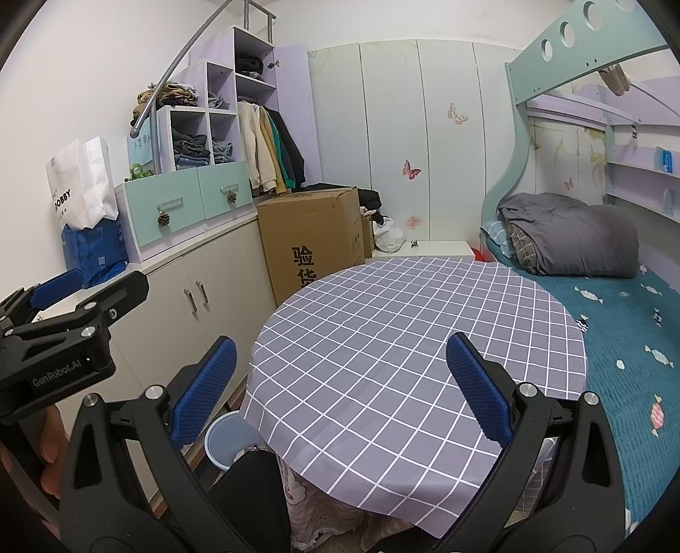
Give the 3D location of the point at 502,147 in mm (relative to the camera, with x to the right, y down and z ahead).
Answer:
(1083, -764, 1388)

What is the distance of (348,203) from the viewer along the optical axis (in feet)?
3.95

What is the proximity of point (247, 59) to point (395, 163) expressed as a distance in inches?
49.93

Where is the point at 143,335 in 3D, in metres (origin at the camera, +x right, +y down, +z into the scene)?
(-0.631, 0.235, 0.634)

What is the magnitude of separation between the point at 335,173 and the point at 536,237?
1.34 metres

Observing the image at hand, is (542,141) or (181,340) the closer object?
(181,340)

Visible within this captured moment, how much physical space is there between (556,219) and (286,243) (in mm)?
1397

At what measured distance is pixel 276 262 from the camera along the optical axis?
131.0 centimetres

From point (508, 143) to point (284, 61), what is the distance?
1.66 metres

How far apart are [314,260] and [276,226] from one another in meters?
0.25

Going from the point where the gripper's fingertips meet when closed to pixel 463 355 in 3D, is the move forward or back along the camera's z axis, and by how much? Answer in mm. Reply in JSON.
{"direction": "back", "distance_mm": 38}

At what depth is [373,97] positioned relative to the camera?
1.50m

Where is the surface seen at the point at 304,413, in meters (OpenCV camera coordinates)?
(-0.043, 0.175, 0.264)

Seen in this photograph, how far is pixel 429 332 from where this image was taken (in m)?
0.38

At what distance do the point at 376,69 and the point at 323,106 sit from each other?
1.509ft

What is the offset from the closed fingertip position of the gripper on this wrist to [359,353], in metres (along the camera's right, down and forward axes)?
(0.025, 0.095, 0.231)

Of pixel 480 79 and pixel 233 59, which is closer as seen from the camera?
pixel 233 59

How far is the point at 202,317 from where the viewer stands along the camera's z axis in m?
0.91

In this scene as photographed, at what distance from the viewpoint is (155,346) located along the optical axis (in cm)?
67.4

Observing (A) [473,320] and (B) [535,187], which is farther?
(B) [535,187]

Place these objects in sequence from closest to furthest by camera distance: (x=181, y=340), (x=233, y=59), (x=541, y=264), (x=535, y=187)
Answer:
1. (x=181, y=340)
2. (x=541, y=264)
3. (x=233, y=59)
4. (x=535, y=187)

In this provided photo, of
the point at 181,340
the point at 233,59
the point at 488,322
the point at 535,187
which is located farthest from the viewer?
the point at 535,187

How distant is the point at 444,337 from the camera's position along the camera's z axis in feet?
1.19

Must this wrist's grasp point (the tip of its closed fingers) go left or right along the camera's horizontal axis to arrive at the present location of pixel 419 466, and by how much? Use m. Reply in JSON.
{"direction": "right", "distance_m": 0.073}

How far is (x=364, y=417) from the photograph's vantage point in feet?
0.83

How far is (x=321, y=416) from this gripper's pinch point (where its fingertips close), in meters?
0.19

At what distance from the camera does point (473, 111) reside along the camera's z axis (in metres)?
1.36
